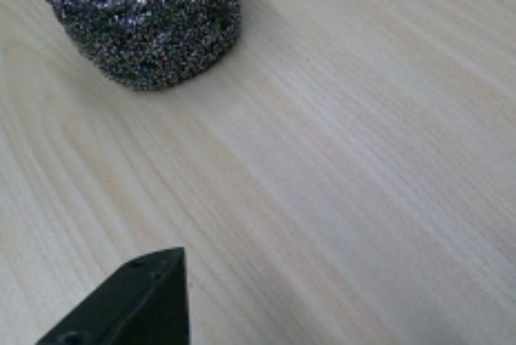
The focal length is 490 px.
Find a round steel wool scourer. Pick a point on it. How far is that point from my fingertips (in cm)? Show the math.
Where the fingertips would meet: pixel (355, 268), depth ~ 11.2 cm
Round steel wool scourer: pixel (150, 23), depth ~ 14.8 cm
Ahead = object depth - fingertip depth = 14.8 - 11.2 = 3.6 cm
Right of the fingertips ~ -6.0 cm
Down from the fingertips ~ -7.3 cm
Total distance = sqrt(ahead**2 + right**2 + down**2) = sqrt(3.6**2 + (-6.0)**2 + (-7.3)**2) = 10.1 cm
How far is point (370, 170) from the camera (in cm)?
15.3
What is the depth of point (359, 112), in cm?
16.2
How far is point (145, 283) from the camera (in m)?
0.080
